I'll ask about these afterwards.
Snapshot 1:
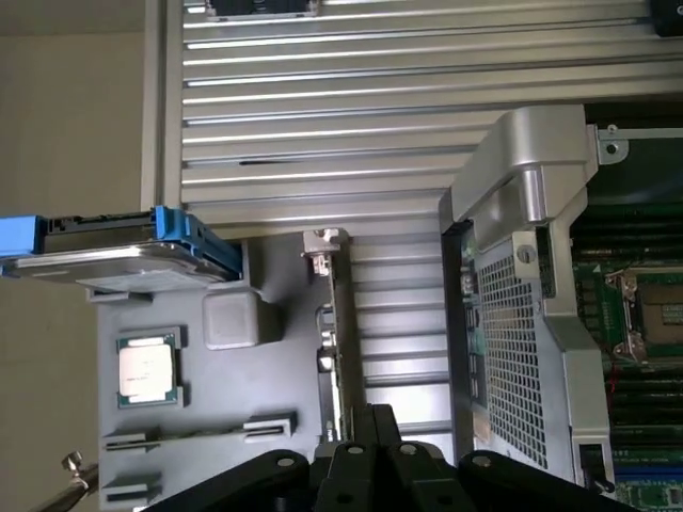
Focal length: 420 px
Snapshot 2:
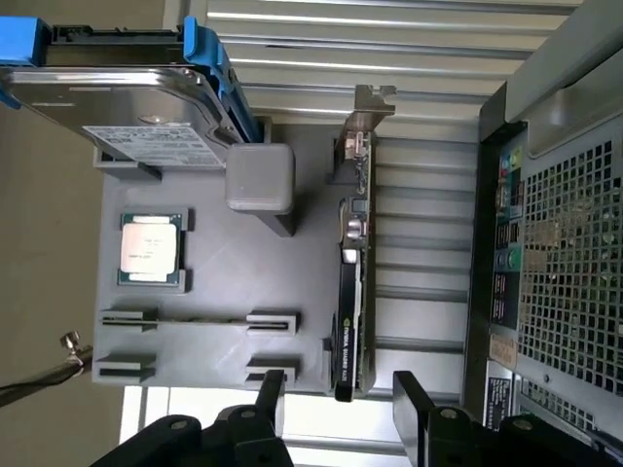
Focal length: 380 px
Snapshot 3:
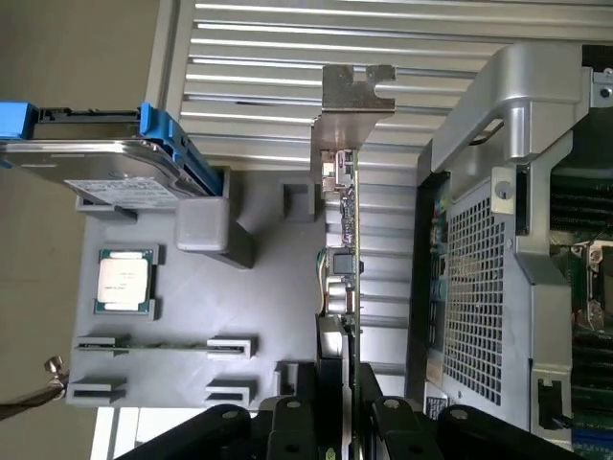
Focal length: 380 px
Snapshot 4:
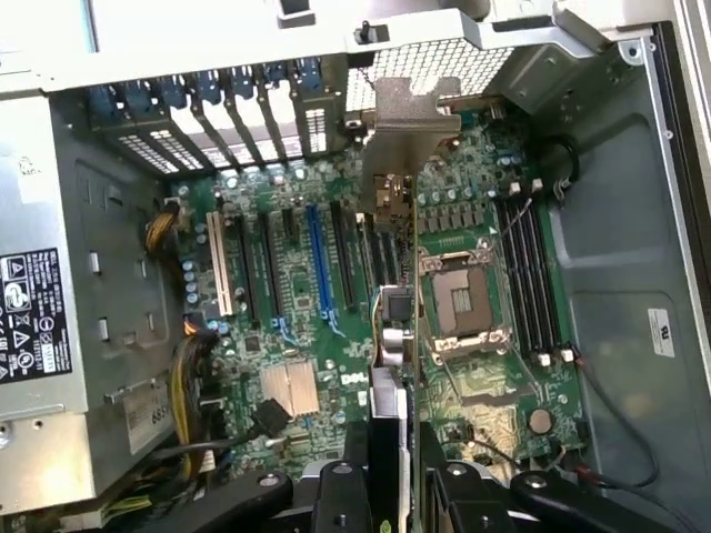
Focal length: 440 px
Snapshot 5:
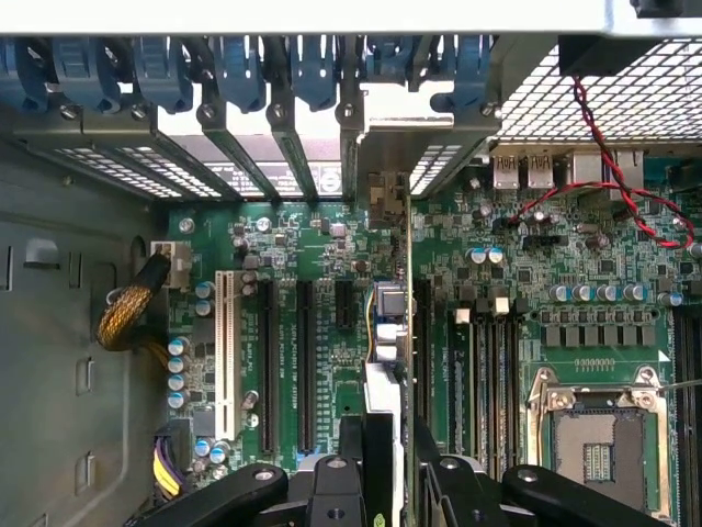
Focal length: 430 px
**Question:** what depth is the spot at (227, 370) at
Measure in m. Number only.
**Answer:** 0.220

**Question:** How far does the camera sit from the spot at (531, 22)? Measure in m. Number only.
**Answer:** 0.085

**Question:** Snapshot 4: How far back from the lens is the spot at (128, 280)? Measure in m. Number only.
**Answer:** 0.286

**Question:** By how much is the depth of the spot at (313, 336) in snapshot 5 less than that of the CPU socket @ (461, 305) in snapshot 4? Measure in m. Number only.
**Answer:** 0.145

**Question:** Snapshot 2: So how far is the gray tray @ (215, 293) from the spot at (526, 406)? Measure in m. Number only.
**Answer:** 0.232

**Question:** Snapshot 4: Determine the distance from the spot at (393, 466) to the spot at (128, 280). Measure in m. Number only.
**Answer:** 0.238

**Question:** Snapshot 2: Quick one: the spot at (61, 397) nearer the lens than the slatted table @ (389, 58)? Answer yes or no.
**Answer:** No.

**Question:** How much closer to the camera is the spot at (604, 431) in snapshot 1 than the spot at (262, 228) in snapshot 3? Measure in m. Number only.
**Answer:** 0.157

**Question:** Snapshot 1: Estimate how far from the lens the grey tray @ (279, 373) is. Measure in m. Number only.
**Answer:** 0.346

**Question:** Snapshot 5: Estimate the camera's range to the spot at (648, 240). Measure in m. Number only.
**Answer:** 0.235

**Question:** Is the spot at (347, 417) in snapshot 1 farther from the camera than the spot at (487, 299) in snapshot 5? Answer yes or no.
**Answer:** Yes.

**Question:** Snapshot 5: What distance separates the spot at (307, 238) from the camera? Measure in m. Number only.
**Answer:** 0.235

